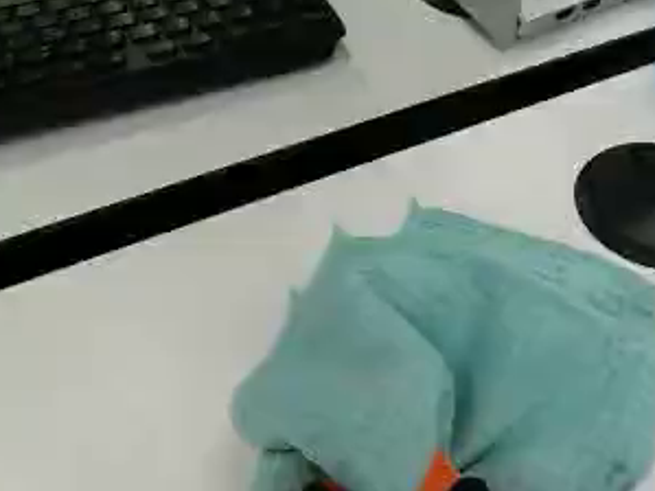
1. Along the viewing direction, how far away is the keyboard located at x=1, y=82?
334 mm
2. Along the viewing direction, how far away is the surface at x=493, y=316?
164 mm
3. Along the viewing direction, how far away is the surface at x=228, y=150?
332 mm
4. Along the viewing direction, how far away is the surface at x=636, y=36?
366 mm
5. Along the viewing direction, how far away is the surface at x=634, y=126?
320 mm
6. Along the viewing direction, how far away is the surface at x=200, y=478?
214 mm
